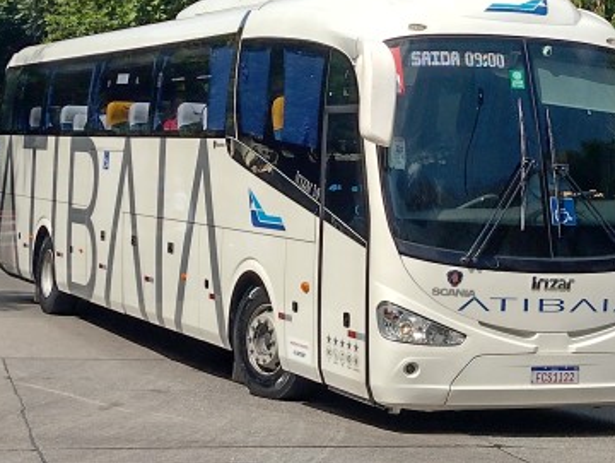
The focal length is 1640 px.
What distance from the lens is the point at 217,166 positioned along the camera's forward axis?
14.9 meters

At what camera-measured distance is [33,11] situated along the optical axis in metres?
44.9

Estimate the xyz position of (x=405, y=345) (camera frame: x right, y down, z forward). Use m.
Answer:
(0.69, 0.81, 11.54)

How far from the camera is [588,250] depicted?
11965 millimetres

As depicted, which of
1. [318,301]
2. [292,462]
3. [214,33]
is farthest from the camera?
[214,33]

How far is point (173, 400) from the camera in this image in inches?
536

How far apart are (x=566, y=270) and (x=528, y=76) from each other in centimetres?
148

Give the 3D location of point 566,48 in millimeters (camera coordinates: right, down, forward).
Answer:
(1952, -1379, 12331)

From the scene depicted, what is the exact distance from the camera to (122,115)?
58.7 feet

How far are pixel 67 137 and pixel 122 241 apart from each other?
2667 mm

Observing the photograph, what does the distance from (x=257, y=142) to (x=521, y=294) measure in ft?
10.5

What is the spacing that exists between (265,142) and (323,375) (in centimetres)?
228

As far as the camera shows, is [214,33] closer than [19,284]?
Yes

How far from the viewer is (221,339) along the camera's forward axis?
14731mm

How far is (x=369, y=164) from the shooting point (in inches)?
465

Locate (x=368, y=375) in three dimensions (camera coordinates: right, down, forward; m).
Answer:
(0.43, 1.03, 11.72)

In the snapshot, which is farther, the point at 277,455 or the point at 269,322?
the point at 269,322

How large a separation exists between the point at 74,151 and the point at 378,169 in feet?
28.1

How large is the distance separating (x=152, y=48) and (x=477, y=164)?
619cm

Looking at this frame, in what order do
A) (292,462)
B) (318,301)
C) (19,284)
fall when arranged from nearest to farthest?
(292,462) < (318,301) < (19,284)

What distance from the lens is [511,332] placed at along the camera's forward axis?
1175cm

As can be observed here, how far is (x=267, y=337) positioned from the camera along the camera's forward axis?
45.2ft

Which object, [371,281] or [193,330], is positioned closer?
[371,281]
